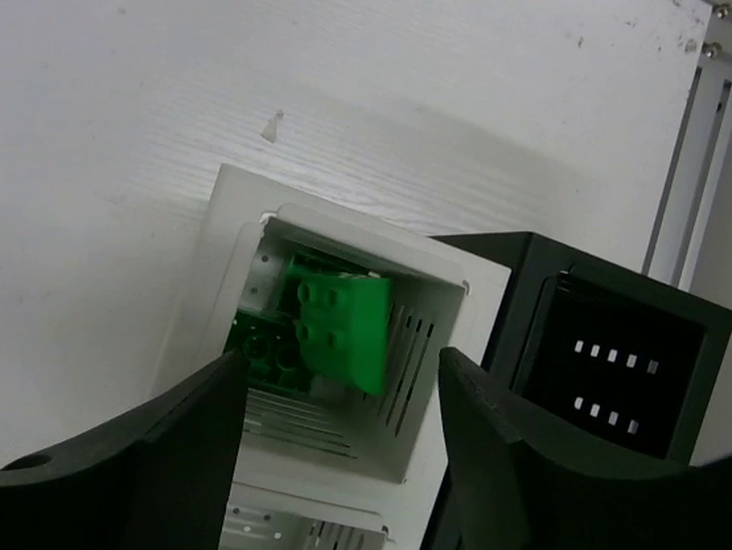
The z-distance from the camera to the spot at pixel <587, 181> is 14 inches.
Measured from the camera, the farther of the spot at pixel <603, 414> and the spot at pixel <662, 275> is the spot at pixel <662, 275>.
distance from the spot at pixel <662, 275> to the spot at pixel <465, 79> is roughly 8 inches
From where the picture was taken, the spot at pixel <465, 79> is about 13 inches away.
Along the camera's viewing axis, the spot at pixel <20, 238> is 10 inches out.
